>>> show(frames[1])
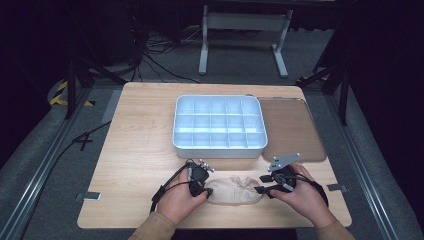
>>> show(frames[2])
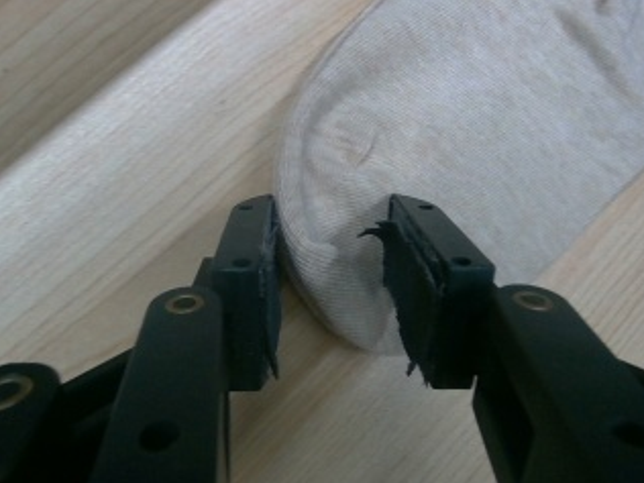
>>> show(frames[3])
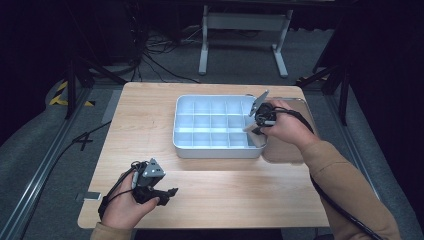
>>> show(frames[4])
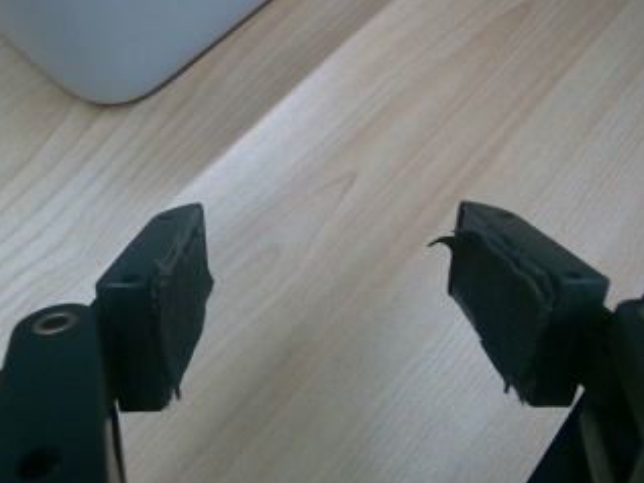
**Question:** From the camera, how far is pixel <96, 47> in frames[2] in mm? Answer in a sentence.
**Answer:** The distance from the camera to pixel <96, 47> in frames[2] comes out to 105 millimetres.

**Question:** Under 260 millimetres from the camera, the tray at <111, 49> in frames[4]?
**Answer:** yes

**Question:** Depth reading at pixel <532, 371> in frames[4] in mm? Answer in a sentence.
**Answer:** Along the camera's viewing axis, pixel <532, 371> in frames[4] is 78 millimetres out.

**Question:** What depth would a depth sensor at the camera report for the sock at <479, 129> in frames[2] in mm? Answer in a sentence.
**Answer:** The distance from the camera to the sock at <479, 129> in frames[2] comes out to 108 millimetres.

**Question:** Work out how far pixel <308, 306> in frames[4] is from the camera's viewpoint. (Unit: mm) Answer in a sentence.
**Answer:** The camera sees pixel <308, 306> in frames[4] at a depth of 174 millimetres.

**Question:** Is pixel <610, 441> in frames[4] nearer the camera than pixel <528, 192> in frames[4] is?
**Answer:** yes

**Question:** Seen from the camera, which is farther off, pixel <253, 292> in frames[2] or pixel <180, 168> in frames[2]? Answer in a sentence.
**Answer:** Given pixel <253, 292> in frames[2] and pixel <180, 168> in frames[2], the farther one from the lens is pixel <180, 168> in frames[2].

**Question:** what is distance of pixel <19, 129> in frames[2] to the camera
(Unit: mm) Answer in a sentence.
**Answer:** The depth at pixel <19, 129> in frames[2] is 100 millimetres.

